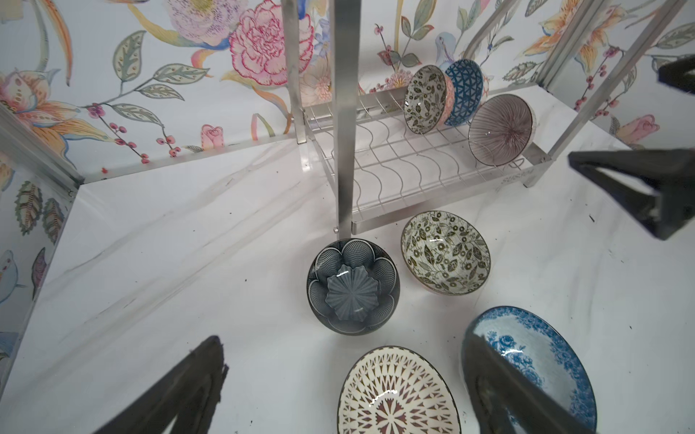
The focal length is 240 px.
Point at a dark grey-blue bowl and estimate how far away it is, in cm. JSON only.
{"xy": [353, 282], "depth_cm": 34.6}
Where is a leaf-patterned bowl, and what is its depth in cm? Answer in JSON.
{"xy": [445, 250], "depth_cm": 37.5}
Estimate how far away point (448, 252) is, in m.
0.373
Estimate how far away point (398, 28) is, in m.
0.513
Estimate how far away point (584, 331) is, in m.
0.325
